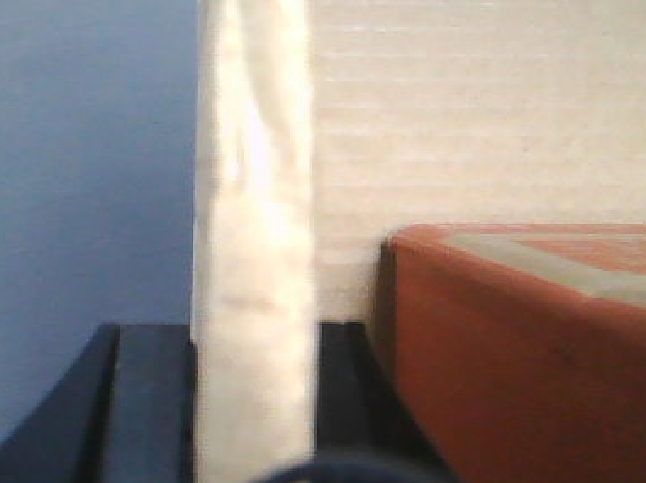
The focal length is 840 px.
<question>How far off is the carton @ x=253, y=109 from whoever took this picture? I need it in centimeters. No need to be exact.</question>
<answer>It's 9cm away.</answer>
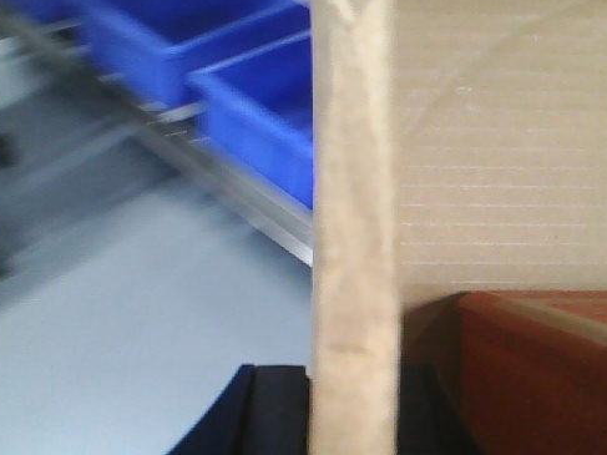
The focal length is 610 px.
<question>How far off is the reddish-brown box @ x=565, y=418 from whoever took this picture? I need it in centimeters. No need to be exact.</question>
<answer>It's 15cm away.</answer>
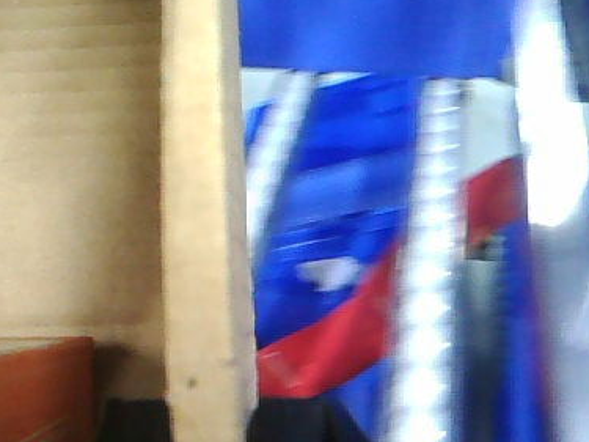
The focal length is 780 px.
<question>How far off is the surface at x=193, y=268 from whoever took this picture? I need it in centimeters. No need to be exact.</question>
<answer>It's 10cm away.</answer>
